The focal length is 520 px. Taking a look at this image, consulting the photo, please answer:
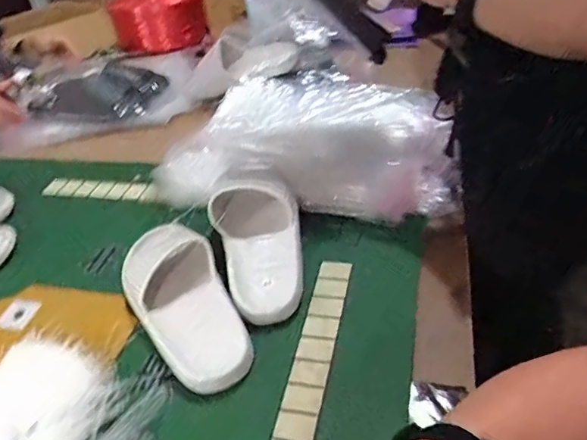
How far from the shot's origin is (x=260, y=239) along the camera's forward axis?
675 mm

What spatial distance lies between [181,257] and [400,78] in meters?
0.857

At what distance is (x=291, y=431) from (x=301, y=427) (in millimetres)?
10

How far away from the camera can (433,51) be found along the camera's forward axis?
1.158m

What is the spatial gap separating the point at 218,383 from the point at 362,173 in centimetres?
36.3

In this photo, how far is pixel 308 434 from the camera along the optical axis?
19.66 inches

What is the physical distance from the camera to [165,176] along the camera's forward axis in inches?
32.46

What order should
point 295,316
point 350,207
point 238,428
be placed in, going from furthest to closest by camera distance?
point 350,207, point 295,316, point 238,428

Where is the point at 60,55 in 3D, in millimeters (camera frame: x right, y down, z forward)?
(-570, -402, 1271)

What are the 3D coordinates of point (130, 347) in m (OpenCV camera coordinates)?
(-0.188, 0.147, 0.608)

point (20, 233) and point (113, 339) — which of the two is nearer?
point (113, 339)

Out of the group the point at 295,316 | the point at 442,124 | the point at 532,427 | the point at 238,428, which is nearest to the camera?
the point at 532,427

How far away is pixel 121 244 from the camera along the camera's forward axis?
762 mm

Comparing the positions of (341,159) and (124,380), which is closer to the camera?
(124,380)

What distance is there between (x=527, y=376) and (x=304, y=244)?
0.363 metres

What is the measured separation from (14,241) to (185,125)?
46.5 cm

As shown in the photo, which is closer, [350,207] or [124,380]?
[124,380]

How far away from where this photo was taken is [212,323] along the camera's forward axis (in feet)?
1.963

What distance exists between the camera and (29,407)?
514mm

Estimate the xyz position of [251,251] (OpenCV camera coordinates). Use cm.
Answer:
(-5.3, 3.9, 66.2)

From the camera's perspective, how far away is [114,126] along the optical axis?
1115 millimetres

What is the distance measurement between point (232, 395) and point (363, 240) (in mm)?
270

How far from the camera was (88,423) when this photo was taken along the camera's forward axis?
0.499 meters
